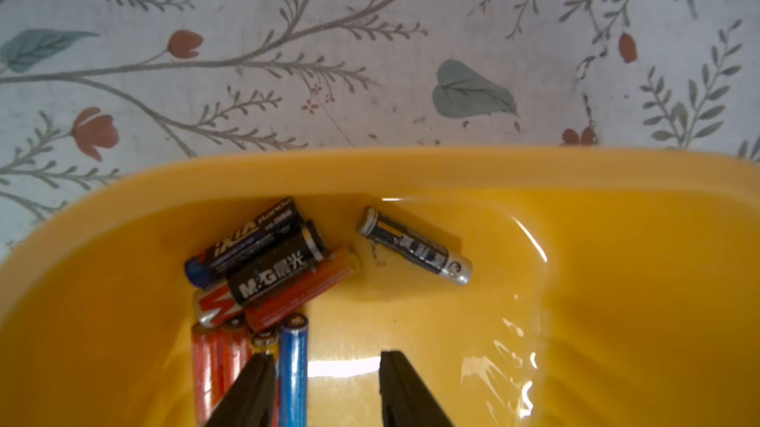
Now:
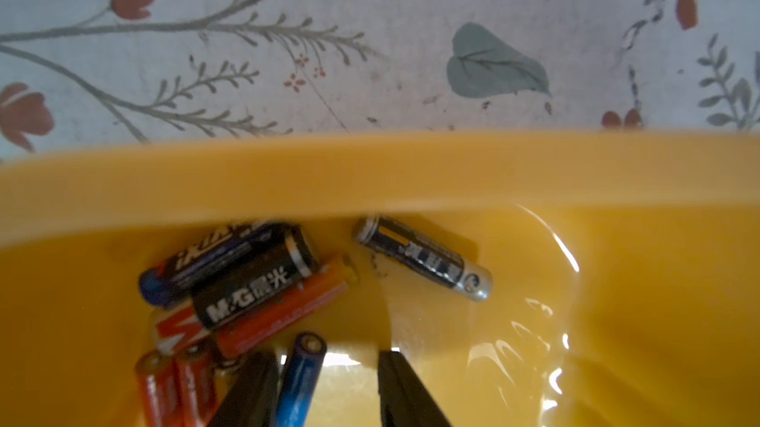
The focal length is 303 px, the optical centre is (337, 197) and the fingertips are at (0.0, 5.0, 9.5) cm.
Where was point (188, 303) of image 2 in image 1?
[223, 283]
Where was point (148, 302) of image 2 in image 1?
[192, 284]
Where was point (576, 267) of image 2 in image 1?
[545, 258]
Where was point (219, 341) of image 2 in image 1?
[247, 316]
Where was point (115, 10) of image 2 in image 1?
[171, 51]
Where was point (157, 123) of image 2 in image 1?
[200, 139]
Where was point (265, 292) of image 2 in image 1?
[286, 273]
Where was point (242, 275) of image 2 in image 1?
[267, 259]
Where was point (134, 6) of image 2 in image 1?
[186, 48]
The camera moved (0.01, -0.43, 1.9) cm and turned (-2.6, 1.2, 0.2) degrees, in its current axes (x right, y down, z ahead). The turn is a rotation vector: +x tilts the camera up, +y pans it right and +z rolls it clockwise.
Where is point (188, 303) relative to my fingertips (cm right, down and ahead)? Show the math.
Same point in image 1: (223, 283)
Lens distortion: small
Without the rotation = (223, 283) rotated by (2.6, -1.2, -0.2) degrees = (217, 269)
Parallax in y = 269 - 303 = -34 px
Pixels from centre = 269 - 197 = 72 px
Depth = (focal length · move down - pixels from centre · move ahead) / parallax = (303 · (-0.43) - 72 · 1.9) / (-34) = (-130.29 - 136.8) / (-34) = -267.09 / (-34) = 7.9 cm
Right of the camera ≈ -3.9 cm
Down from the camera ≈ 2.6 cm
Offset = (right, down, depth) - fingertips = (-3.9, 2.6, 7.9) - (0.0, 5.0, 9.5) = (-3.9, -2.4, -1.6) cm
If I closed now, would that point be between the fingertips? no
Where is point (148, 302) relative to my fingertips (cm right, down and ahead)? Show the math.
Same point in image 1: (192, 284)
Lens distortion: small
Without the rotation = (192, 284) rotated by (2.6, -1.2, -0.2) degrees = (186, 271)
Parallax in x = 186 - 148 = 38 px
Pixels from centre = 186 - 337 = -151 px
Depth = (focal length · move right - pixels from centre · move ahead) / parallax = (303 · 0.01 - (-151) · 1.9) / 38 = (3.03 - (-286.9)) / 38 = 289.93 / 38 = 7.6 cm
Right of the camera ≈ -4.7 cm
Down from the camera ≈ 2.5 cm
Offset = (right, down, depth) - fingertips = (-4.7, 2.5, 7.6) - (0.0, 5.0, 9.5) = (-4.7, -2.5, -1.9) cm
If I closed now, would that point be between the fingertips? no
